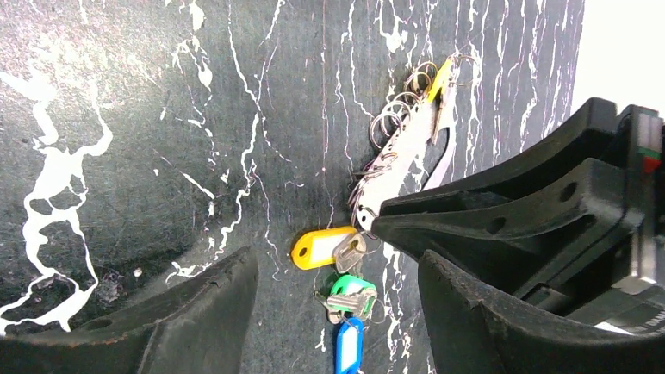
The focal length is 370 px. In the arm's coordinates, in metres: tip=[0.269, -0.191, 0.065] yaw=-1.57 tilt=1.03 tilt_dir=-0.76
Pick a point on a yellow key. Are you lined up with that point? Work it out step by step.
Yellow key: pixel (312, 254)
Going straight down, the gripper lands at: (258, 232)
Error right in the picture: about 0.030 m
Error up in the picture: about -0.017 m
Picture right, in the arm's axes = (cos(yaw), sin(yaw)) = (cos(-1.57), sin(-1.57)) = (0.001, -1.000)
Picture up, in the arm's axes = (-sin(yaw), cos(yaw)) = (1.000, 0.001)
Move = error right * picture right + error up * picture up = 0.030 * (0.001, -1.000) + (-0.017) * (1.000, 0.001) = (-0.017, -0.030) m
New position = tip + move = (0.269, -0.191) + (-0.017, -0.030) = (0.252, -0.221) m
Length of the move = sqrt((-0.017)^2 + (-0.030)^2) = 0.034 m
Lined up (within 0.02 m)? 0.034 >= 0.02, so no
